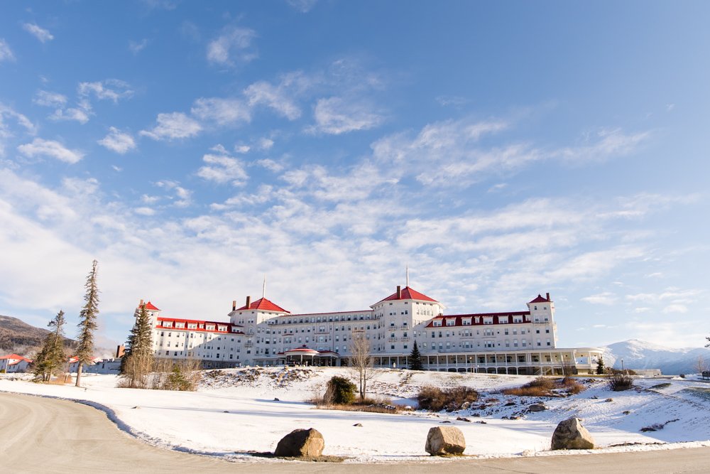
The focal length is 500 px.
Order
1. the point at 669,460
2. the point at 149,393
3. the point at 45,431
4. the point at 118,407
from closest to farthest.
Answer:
the point at 669,460 → the point at 45,431 → the point at 118,407 → the point at 149,393

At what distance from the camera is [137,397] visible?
48656 millimetres

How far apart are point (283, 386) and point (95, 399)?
36207 mm

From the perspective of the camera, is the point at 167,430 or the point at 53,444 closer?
the point at 53,444

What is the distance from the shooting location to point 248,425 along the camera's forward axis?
29.2 m

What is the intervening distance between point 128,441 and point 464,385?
182 ft

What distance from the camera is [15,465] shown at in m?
13.8

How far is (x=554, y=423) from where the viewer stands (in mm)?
39906

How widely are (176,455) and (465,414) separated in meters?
40.1

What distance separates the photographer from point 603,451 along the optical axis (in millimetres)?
18531

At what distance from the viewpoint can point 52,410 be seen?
29.8 meters

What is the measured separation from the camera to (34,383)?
62406mm

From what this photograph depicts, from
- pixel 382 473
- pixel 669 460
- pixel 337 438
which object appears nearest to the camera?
pixel 382 473

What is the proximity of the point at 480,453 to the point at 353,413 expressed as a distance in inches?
1110

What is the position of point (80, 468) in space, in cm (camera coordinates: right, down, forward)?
(-737, 621, 1347)

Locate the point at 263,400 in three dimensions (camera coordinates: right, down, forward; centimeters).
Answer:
(-1107, 1982, 6088)

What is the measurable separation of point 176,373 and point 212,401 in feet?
66.1

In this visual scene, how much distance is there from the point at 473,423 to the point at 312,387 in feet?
123

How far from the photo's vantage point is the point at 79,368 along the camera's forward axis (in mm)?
66062

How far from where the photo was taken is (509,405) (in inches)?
2000

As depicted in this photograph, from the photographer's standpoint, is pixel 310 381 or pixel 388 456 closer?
pixel 388 456

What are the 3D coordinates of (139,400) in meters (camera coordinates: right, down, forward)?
(-19.50, 14.78, 45.41)

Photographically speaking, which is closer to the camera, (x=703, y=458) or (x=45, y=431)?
(x=703, y=458)
